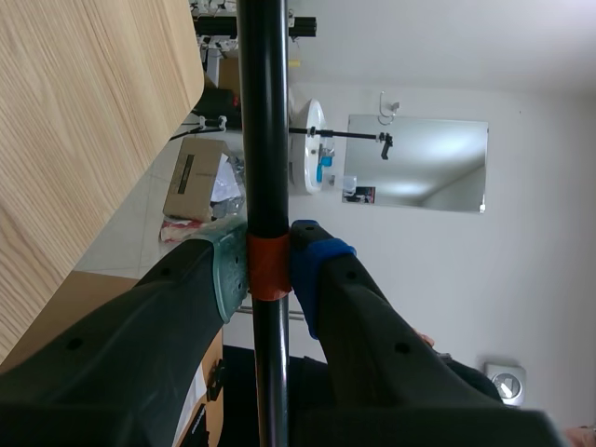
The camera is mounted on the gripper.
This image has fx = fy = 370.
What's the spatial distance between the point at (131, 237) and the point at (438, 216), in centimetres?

approximately 179.5 cm

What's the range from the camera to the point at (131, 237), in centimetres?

approximately 169.4 cm

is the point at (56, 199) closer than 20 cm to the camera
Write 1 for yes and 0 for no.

0

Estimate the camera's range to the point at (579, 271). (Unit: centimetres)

approximately 217.9 cm

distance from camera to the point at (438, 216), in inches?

approximately 92.4 in

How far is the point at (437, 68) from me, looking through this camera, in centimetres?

approximately 214.5 cm

